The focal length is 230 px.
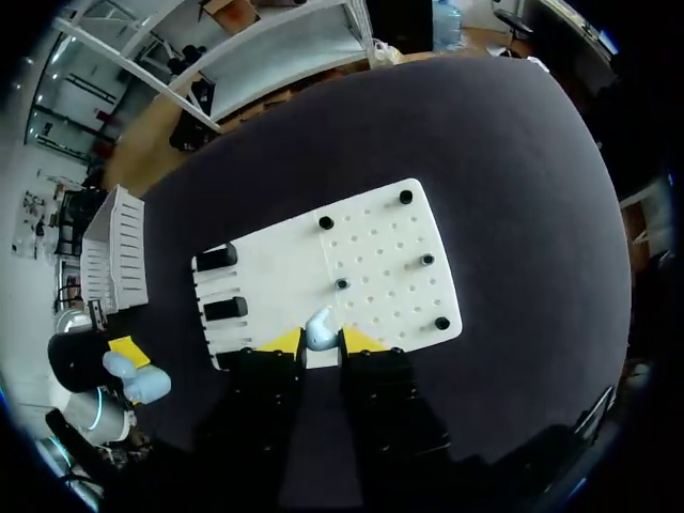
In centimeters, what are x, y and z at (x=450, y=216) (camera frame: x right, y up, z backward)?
(11.9, 3.2, -19.6)

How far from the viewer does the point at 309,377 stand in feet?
0.715

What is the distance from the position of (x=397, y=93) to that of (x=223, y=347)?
387 mm

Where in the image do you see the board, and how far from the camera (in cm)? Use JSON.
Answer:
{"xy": [374, 242], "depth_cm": 20.9}

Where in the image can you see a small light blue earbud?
(317, 330)

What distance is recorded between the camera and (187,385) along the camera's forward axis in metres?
0.268

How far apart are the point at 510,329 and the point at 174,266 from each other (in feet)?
1.475

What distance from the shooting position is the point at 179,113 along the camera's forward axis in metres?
1.608

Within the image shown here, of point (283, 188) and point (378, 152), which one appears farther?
point (283, 188)

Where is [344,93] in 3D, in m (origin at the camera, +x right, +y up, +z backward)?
(0.021, 0.203, -0.244)

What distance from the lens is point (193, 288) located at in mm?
277

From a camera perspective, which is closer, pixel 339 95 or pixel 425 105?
pixel 425 105

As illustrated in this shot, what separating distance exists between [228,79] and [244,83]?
9.70 inches

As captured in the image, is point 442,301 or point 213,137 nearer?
point 442,301

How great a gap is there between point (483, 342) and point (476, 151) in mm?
202

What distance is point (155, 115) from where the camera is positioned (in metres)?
1.818

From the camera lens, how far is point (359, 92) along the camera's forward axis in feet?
0.782

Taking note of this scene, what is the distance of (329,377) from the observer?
0.696 ft

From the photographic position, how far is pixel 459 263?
19.0cm
